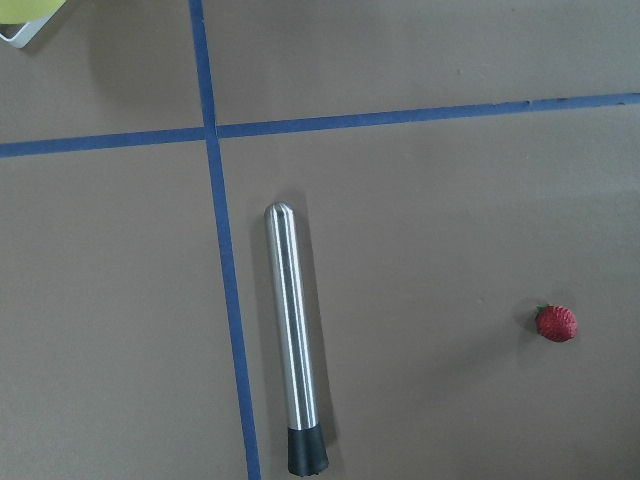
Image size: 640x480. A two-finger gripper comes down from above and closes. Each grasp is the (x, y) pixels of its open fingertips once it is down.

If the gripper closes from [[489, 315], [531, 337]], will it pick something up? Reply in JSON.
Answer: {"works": false, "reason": "finger_hits_object"}

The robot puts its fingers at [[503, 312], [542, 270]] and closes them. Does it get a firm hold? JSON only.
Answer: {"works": false, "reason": "misses"}

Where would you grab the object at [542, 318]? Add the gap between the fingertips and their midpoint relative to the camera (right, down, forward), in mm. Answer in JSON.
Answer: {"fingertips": [[539, 349], [556, 292]], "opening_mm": 51, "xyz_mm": [194, 67, 396]}

